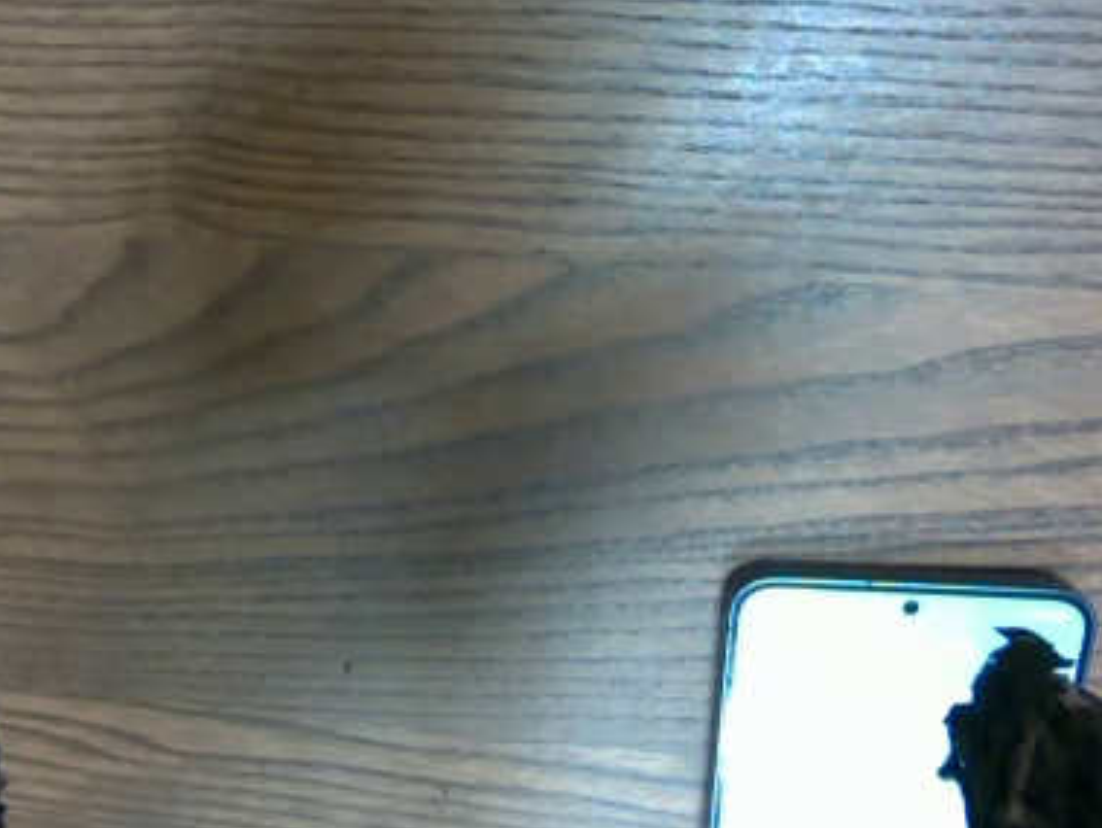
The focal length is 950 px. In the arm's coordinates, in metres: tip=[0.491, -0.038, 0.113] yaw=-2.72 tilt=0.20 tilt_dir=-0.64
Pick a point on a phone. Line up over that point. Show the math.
Phone: pixel (864, 642)
Going straight down, the gripper lands at: (505, 391)
Error right in the picture: about 0.082 m
Error up in the picture: about -0.054 m
Picture right, in the arm's axes = (cos(yaw), sin(yaw)) = (cos(-2.72), sin(-2.72)) = (-0.912, -0.409)
Picture up, in the arm's axes = (-sin(yaw), cos(yaw)) = (0.409, -0.912)
Move = error right * picture right + error up * picture up = 0.082 * (-0.912, -0.409) + (-0.054) * (0.409, -0.912) = (-0.097, 0.016) m
New position = tip + move = (0.491, -0.038) + (-0.097, 0.016) = (0.394, -0.022) m
Length of the move = sqrt((-0.097)^2 + 0.016^2) = 0.098 m
Lined up before moving (within 0.02 m)? 0.098 >= 0.02, so no
